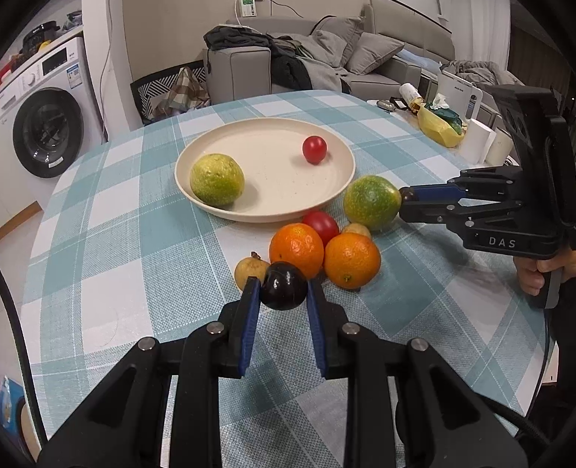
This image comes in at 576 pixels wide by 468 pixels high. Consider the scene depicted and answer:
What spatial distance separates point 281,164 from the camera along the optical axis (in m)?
0.26

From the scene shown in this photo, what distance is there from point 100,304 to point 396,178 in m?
0.35

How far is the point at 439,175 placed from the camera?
27.5 cm

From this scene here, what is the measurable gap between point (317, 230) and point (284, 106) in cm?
34.4

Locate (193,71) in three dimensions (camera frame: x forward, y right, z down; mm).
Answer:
(1169, -639, -1104)

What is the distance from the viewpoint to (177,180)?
20.1 cm

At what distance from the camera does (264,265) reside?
15.0cm

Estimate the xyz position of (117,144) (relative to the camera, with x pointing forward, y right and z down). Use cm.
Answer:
(32.4, -32.9, -17.0)

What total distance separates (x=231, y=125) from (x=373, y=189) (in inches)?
8.64

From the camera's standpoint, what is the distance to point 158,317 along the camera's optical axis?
14.3 cm

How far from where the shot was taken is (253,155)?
0.27m

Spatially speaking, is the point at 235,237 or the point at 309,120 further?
the point at 309,120

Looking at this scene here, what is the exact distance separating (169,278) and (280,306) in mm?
105

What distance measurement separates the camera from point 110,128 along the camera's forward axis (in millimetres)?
797

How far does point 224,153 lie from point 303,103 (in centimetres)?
24.8

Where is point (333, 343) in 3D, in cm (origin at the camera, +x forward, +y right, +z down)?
(7.5, 1.6, 3.9)

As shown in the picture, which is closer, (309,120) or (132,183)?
(132,183)

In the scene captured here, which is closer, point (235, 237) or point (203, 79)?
point (235, 237)

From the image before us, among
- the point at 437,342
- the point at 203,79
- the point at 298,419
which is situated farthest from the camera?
the point at 203,79

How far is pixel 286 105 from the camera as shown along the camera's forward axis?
0.41m

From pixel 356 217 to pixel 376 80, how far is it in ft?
4.63

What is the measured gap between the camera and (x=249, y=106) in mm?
404

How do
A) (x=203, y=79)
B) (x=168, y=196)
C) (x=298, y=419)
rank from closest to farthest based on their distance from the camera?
1. (x=298, y=419)
2. (x=168, y=196)
3. (x=203, y=79)
